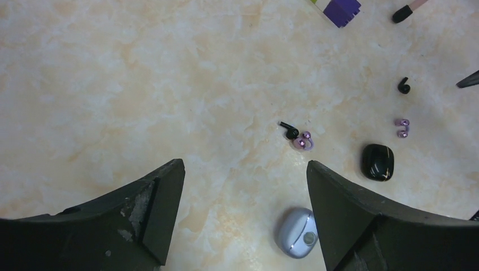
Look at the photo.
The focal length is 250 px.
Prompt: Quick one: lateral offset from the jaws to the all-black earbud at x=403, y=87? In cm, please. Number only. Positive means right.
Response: 26.0

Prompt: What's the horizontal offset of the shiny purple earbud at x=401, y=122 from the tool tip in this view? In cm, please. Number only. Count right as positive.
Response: 24.4

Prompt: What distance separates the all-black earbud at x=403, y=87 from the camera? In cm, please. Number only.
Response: 39.3

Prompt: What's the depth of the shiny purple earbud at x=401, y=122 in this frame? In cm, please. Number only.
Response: 37.2

